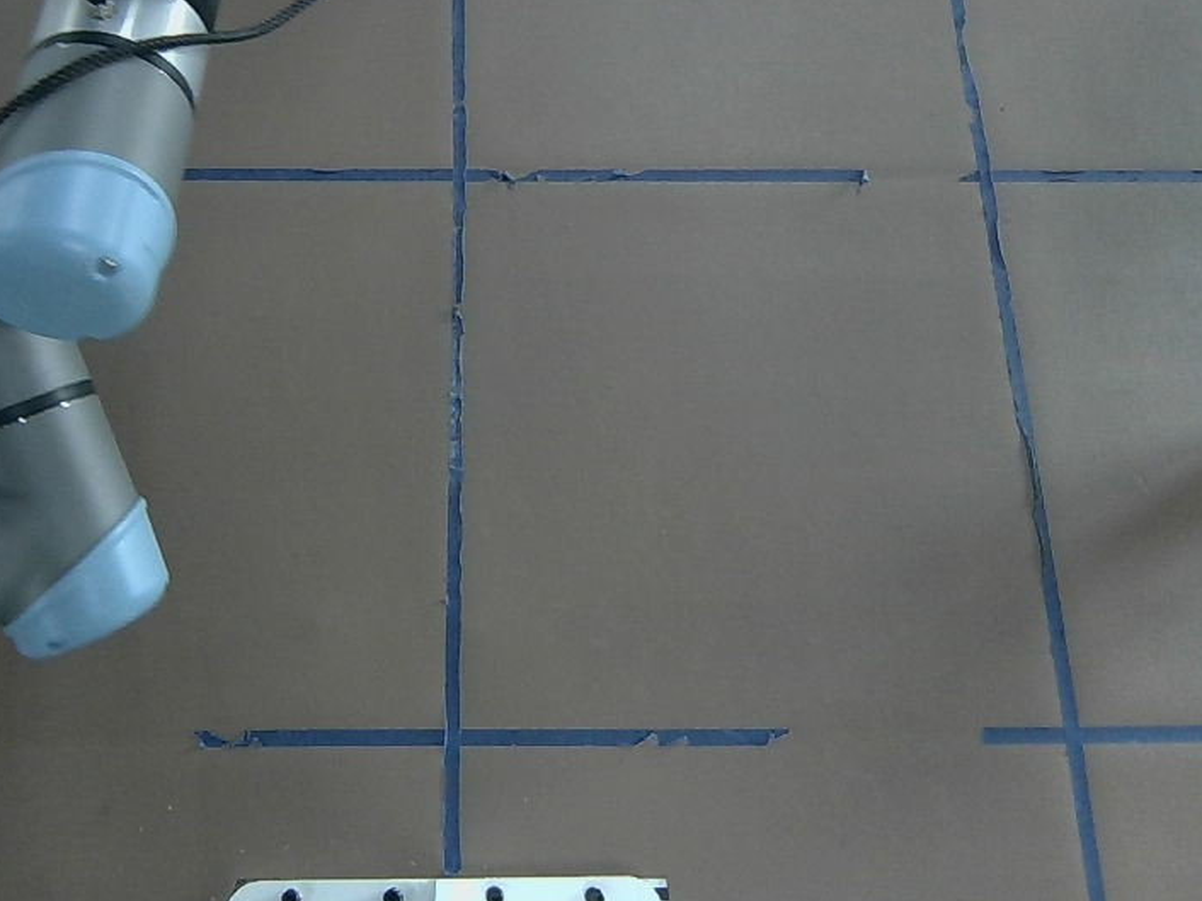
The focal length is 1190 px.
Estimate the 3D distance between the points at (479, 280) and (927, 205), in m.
0.342
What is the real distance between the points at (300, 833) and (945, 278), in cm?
58.4
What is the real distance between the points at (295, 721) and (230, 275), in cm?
31.5
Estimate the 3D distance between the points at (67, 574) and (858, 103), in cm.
68.0
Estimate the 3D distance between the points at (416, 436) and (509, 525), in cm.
9.0
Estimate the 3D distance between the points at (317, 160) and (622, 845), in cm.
51.9
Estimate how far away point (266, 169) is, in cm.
89.9
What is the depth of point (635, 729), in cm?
76.0
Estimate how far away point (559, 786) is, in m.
0.743
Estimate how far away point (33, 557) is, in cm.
52.8
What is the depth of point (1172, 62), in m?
0.938
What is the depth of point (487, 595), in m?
0.788
